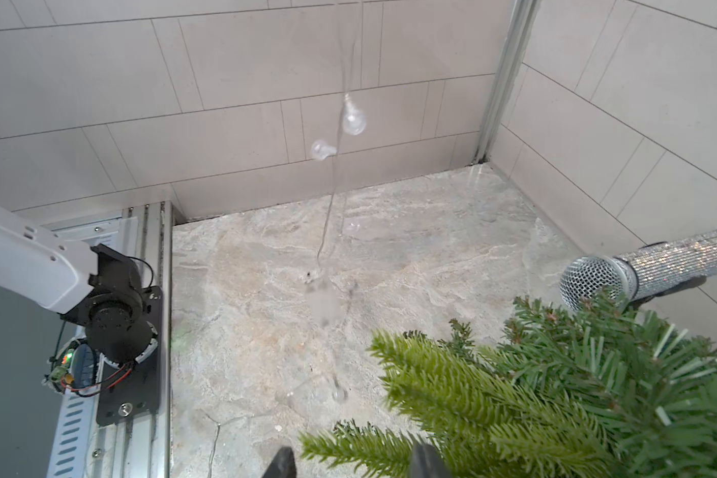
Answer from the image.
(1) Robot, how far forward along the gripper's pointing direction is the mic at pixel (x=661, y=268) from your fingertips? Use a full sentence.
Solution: Along where the gripper points, the separation between its tips and the mic at pixel (x=661, y=268) is 19.2 cm.
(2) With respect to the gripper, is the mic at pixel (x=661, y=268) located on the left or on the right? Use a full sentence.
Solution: Aligning the TCP with the mic at pixel (x=661, y=268) requires a shift to the right.
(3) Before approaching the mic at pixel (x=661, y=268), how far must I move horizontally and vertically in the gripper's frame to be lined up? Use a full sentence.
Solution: The alignment correction needed for the mic at pixel (x=661, y=268) in the tool frame is 25.4 cm to the right and 4.1 cm down.
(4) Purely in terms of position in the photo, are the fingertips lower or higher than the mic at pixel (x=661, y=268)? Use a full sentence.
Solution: The fingertips are lower in the photo.
